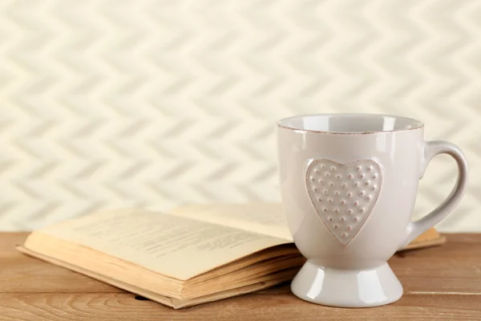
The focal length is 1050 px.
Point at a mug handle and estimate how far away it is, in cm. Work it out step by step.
Location: (452, 196)
Edge pixels: (402, 247), (454, 144)
Span in the image = √((454 - 402)² + (247 - 144)²) = 115 px
Real span ≈ 7.0 cm
Distance = focal length × real span / span in the image = 1050 × 7.0 / 115 = 63.9 cm
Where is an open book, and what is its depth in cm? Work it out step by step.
Location: (178, 251)
Edge pixels: (18, 248), (441, 241)
Span in the image = √((441 - 18)² + (248 - 241)²) = 423 px
Real span ≈ 27.5 cm
Distance = focal length × real span / span in the image = 1050 × 27.5 / 423 = 68.3 cm
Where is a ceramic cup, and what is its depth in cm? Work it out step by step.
Location: (356, 201)
Edge pixels: (338, 305), (369, 114)
Span in the image = √((369 - 338)² + (305 - 114)²) = 193 px
Real span ≈ 11.5 cm
Distance = focal length × real span / span in the image = 1050 × 11.5 / 193 = 62.6 cm
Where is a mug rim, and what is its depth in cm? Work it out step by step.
Location: (341, 114)
Edge pixels: (276, 122), (422, 123)
Span in the image = √((422 - 276)² + (123 - 122)²) = 146 px
Real span ≈ 8.9 cm
Distance = focal length × real span / span in the image = 1050 × 8.9 / 146 = 64.0 cm
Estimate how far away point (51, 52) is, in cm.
89.9
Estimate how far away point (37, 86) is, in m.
0.905
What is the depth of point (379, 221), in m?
0.618
